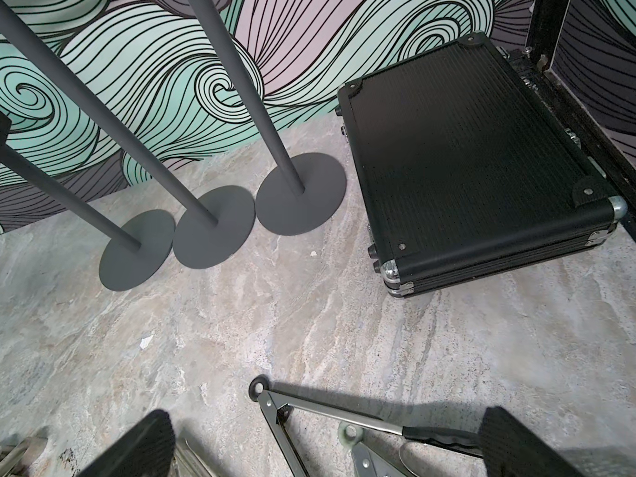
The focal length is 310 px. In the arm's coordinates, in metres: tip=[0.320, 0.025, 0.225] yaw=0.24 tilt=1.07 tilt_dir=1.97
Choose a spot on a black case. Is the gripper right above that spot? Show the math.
Black case: at (486, 195)
Where the gripper would land: (392, 456)
Gap right in the image ≈ 0.120 m
Gap up in the image ≈ 0.199 m
Image right, in the arm's axes = (cos(yaw), sin(yaw)) = (cos(0.24), sin(0.24)) = (0.971, 0.238)
Image up, in the arm's axes = (-sin(yaw), cos(yaw)) = (-0.238, 0.971)
Move = gap right * image right + gap up * image up = 0.120 * (0.971, 0.238) + 0.199 * (-0.238, 0.971) = (0.069, 0.222) m
Target = tip + move = (0.320, 0.025) + (0.069, 0.222) = (0.389, 0.247) m
Distance to move = sqrt(0.069^2 + 0.222^2) = 0.232 m
Lined up (within 0.02 m)? 0.232 >= 0.02, so no
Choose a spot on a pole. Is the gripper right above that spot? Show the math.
Pole: at (22, 42)
Where the gripper would land: (392, 456)
Gap right in the image ≈ -0.239 m
Gap up in the image ≈ 0.257 m
Image right, in the arm's axes = (cos(yaw), sin(yaw)) = (cos(0.24), sin(0.24)) = (0.971, 0.238)
Image up, in the arm's axes = (-sin(yaw), cos(yaw)) = (-0.238, 0.971)
Move = gap right * image right + gap up * image up = -0.239 * (0.971, 0.238) + 0.257 * (-0.238, 0.971) = (-0.293, 0.193) m
Target = tip + move = (0.320, 0.025) + (-0.293, 0.193) = (0.027, 0.218) m
Distance to move = sqrt((-0.293)^2 + 0.193^2) = 0.351 m
Lined up (within 0.02 m)? 0.351 >= 0.02, so no
